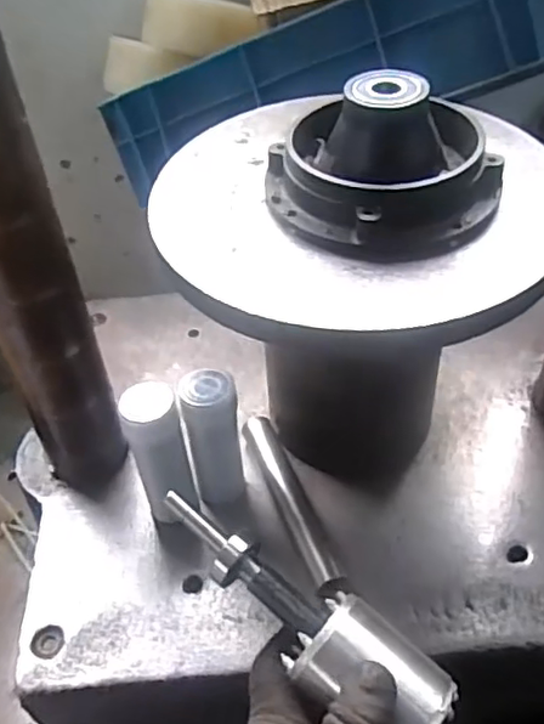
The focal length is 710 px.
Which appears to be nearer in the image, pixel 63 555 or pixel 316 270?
pixel 316 270

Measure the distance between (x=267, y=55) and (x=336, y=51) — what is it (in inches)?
2.53

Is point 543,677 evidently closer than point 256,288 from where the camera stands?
No

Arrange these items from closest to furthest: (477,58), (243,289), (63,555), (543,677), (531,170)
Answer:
(243,289) < (531,170) < (63,555) < (543,677) < (477,58)

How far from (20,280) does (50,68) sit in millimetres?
656

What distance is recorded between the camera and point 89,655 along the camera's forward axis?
46.4 cm

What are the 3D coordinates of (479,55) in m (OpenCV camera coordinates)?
(0.188, -0.278, 0.649)

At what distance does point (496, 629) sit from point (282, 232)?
0.288 m

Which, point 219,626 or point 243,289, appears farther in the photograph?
point 219,626

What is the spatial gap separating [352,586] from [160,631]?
131mm

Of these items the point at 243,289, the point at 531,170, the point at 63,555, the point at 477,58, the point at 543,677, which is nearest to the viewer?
the point at 243,289

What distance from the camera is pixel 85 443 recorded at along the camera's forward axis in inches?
21.11

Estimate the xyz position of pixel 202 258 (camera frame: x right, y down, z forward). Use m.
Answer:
(-0.041, -0.061, 0.419)

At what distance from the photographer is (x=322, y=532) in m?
0.505

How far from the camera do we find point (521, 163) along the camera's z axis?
46.9 cm

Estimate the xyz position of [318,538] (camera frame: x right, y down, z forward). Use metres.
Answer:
(0.031, 0.119, 0.484)

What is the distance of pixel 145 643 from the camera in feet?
1.541

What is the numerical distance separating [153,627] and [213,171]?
12.17 inches

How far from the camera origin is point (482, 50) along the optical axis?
2.121ft

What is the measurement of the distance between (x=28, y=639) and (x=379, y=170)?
0.377 metres

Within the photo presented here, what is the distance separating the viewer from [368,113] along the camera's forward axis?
1.341 feet

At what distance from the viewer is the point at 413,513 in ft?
1.724

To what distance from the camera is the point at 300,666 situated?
0.364 metres
